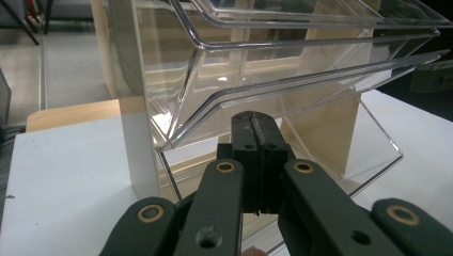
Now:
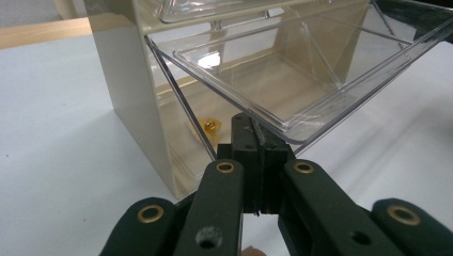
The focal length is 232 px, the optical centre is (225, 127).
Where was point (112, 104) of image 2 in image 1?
[130, 179]
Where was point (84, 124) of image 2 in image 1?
[105, 197]
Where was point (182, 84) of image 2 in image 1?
[193, 163]
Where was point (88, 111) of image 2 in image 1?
[109, 185]
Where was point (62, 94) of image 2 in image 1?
[92, 168]
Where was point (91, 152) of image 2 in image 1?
[105, 225]
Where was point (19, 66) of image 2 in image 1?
[64, 142]
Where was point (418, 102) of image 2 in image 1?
[428, 189]
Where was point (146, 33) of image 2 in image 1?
[157, 146]
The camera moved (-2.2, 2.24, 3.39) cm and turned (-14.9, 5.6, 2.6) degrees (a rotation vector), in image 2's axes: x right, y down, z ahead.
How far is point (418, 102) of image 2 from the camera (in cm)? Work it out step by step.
In image 1: (428, 189)
Lens distortion: small
Corrected for the turn = (428, 189) rotated by (14.9, -5.6, -2.6) degrees = (387, 117)
Disparity in x = 387 - 418 = -31 px
Pixels from centre = 387 - 225 = 162 px
Depth = (focal length × move right - pixels from centre × move ahead) / disparity = (232 × (-2.2) - 162 × 3.39) / (-31) = (-510.4 - 549.18) / (-31) = -1059.58 / (-31) = 34.2 cm
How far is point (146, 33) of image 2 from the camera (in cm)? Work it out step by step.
In image 1: (157, 146)
Lens distortion: small
Corrected for the turn = (157, 146) rotated by (14.9, -5.6, -2.6) degrees = (130, 89)
Disparity in y = 89 - 33 = 56 px
Pixels from centre = 89 - 127 = -38 px
Depth = (focal length × move down - pixels from centre × move ahead) / disparity = (232 × 2.24 - (-38) × 3.39) / 56 = (519.68 - (-128.82)) / 56 = 648.5 / 56 = 11.6 cm
